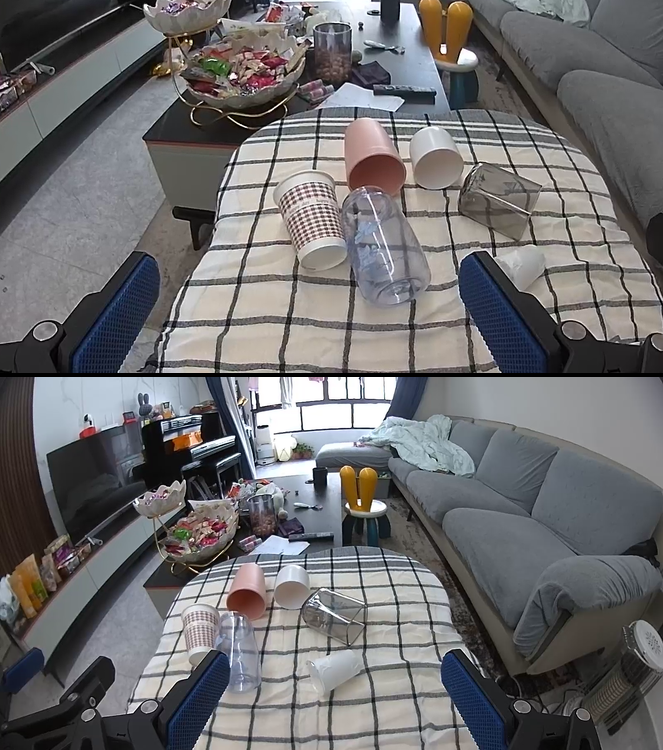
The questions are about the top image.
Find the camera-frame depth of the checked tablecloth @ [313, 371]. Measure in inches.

11.1

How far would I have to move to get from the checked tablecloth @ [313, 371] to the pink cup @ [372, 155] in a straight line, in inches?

9.6

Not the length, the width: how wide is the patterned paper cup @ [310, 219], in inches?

2.3

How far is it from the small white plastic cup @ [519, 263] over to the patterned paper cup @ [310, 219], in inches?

8.6

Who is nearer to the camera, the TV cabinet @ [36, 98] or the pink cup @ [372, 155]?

pink cup

